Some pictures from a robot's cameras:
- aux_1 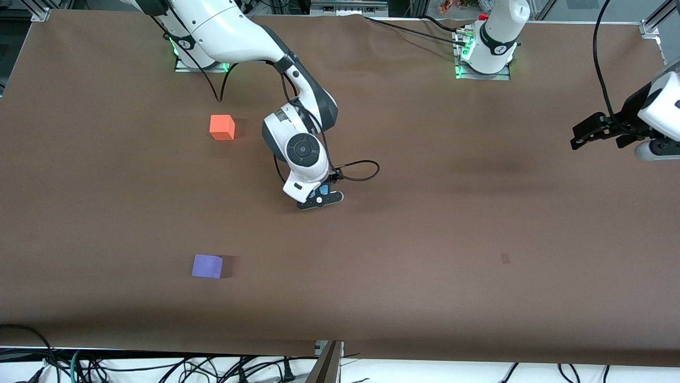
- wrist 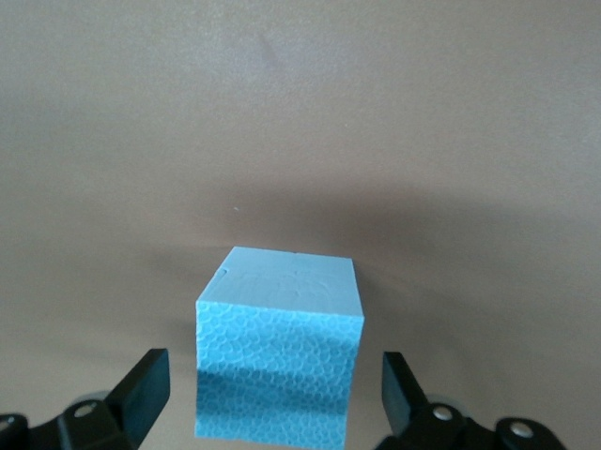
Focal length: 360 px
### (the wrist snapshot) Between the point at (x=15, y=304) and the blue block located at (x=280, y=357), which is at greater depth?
The point at (x=15, y=304).

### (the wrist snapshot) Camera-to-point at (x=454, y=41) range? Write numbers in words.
Sixteen centimetres.

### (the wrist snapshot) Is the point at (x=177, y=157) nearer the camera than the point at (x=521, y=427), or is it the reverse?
The point at (x=521, y=427).

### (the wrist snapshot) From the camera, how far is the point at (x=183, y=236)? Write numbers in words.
Eighteen centimetres.

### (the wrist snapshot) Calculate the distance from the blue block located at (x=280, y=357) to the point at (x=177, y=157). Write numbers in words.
Eleven centimetres.

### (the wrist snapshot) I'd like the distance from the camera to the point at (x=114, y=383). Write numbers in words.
Twenty-one centimetres.

